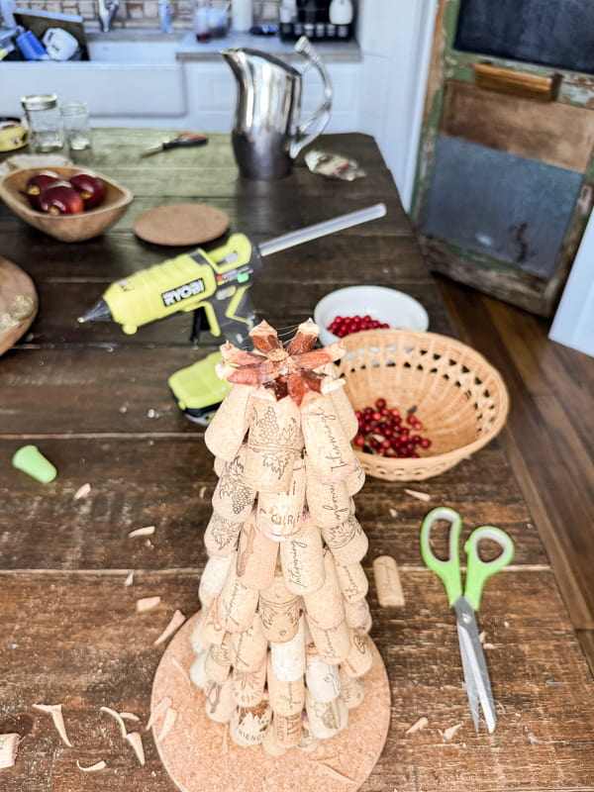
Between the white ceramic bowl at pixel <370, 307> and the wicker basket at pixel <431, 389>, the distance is 15.4cm.
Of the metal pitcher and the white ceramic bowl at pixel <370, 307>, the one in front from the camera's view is the white ceramic bowl.
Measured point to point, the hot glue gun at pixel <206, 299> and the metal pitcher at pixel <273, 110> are 53.3cm apart.
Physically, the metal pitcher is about 20.5cm in length.
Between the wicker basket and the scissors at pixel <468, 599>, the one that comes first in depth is the scissors.
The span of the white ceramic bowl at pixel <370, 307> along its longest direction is 12.2cm.
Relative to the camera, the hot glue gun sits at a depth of 78.3cm.
